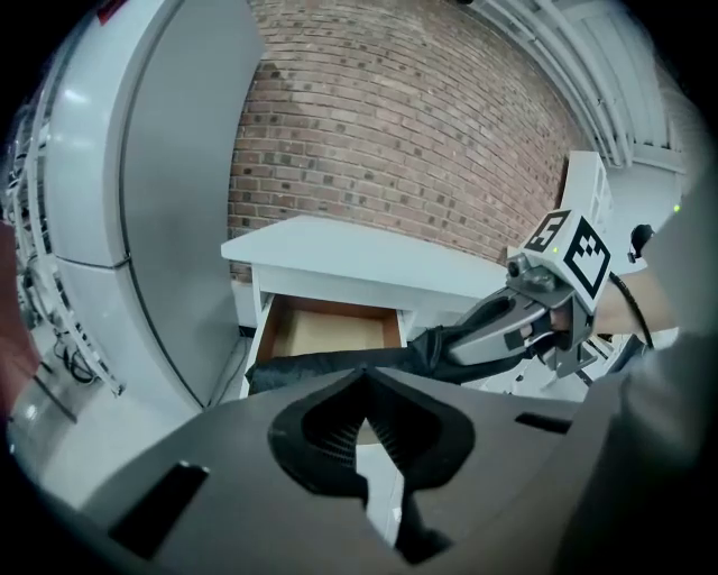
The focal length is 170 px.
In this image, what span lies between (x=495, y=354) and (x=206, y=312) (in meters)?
0.869

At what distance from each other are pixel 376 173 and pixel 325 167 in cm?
22.2

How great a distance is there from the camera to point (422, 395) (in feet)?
0.223

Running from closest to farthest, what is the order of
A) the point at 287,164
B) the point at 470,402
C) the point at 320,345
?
the point at 470,402
the point at 320,345
the point at 287,164

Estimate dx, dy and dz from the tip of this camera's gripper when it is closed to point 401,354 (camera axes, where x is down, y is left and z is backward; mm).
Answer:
(23, -38, -68)

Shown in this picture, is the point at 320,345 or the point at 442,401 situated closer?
the point at 442,401

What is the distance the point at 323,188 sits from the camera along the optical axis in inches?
26.38

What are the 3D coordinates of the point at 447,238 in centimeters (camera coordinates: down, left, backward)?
(-26.4, -48.2, -86.1)

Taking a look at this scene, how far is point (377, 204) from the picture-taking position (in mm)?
737

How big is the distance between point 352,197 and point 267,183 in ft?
1.262

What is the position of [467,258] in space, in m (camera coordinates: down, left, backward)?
(-0.123, -0.485, -0.688)

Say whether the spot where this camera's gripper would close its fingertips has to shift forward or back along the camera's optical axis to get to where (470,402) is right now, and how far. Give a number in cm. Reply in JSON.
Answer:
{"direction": "back", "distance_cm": 5.5}

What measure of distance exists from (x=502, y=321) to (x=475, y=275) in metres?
0.328

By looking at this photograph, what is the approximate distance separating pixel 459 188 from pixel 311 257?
0.905m

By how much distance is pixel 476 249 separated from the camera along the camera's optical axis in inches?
36.15

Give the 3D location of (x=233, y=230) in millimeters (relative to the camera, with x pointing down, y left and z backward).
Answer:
(-267, 608, -684)

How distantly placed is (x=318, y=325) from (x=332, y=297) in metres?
0.158

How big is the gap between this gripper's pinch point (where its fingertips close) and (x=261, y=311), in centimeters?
27.4

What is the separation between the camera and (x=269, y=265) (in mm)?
259

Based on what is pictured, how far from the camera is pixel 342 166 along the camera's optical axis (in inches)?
25.11

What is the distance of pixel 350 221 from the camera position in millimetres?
758

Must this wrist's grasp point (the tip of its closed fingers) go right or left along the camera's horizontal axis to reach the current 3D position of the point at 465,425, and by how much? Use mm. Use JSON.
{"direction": "right", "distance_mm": 29}

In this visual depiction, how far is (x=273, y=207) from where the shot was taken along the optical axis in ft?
2.203

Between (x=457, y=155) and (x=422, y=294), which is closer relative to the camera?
(x=422, y=294)

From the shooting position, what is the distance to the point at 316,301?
1.379 feet

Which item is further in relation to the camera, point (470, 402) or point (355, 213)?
point (355, 213)

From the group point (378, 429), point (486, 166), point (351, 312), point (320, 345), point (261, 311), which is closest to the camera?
point (378, 429)
